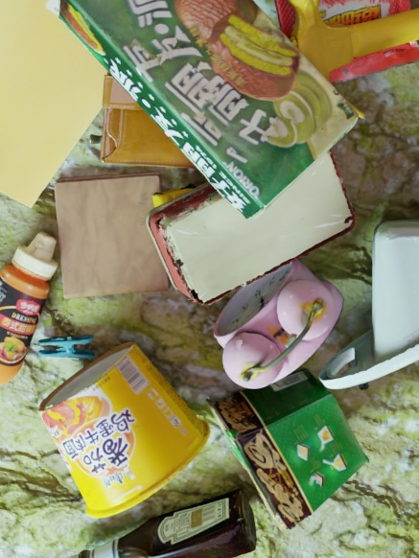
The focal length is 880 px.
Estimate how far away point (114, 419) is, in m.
0.76
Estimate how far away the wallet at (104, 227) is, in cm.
82.5
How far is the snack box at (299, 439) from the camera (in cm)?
83.4
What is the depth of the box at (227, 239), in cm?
76.8
